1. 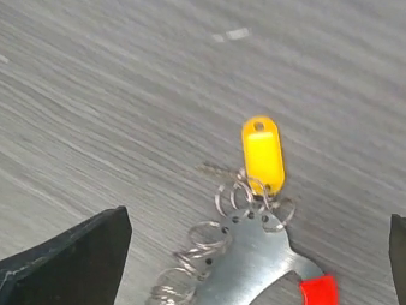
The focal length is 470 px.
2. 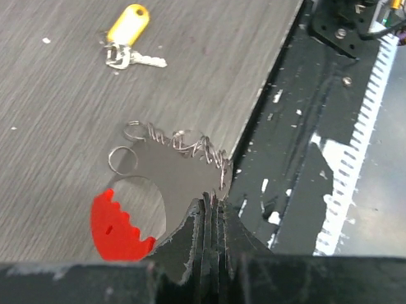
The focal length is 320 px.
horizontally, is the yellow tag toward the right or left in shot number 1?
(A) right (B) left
(A) right
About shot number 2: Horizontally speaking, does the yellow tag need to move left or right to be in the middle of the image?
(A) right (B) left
(A) right
